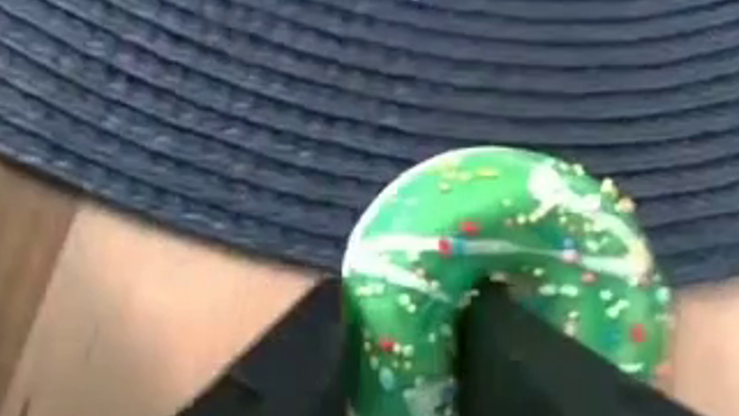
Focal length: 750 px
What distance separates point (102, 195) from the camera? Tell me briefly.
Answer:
The depth is 114 mm.
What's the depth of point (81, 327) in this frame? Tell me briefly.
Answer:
Estimated at 109 mm.
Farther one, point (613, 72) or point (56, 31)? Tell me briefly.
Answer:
That's point (613, 72).
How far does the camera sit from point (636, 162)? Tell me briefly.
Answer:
It's 139 mm away.
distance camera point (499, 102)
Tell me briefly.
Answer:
The camera is 137 mm from point (499, 102).
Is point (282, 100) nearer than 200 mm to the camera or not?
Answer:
yes
